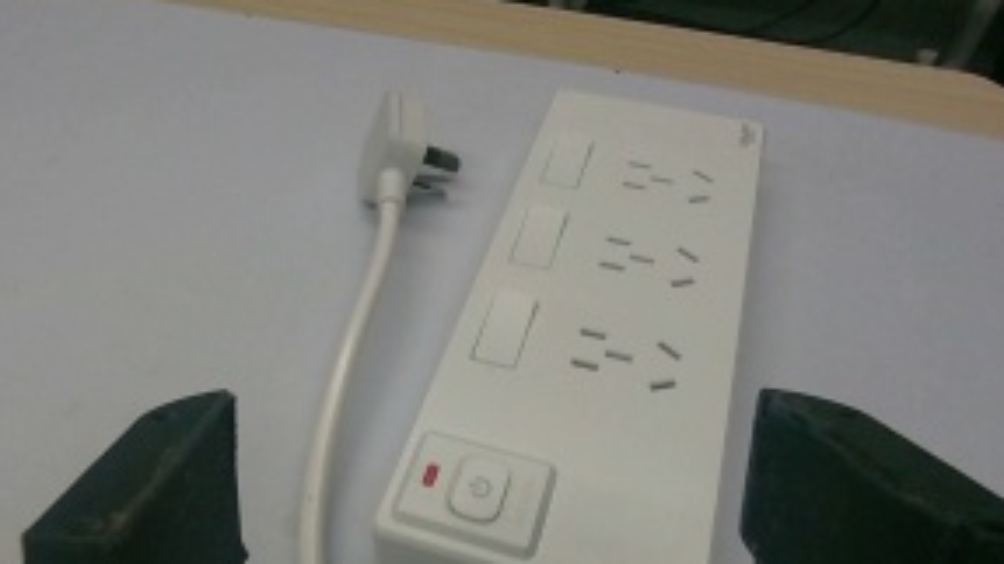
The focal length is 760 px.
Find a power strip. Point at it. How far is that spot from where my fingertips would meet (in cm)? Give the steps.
Where the fingertips would meet: pixel (482, 436), depth ≈ 11.2 cm
Power strip: pixel (592, 341), depth ≈ 23.5 cm
Forward = object depth - fingertip depth = 23.5 - 11.2 = 12.3 cm
Right of the fingertips ≈ 4.4 cm
Down from the fingertips ≈ -2.2 cm
Distance = √(forward² + right² + down²) = √(12.3² + 4.4² + (-2.2)²) = 13.2 cm
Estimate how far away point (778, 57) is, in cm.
41.6
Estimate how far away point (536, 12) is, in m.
0.45
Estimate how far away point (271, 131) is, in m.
0.35
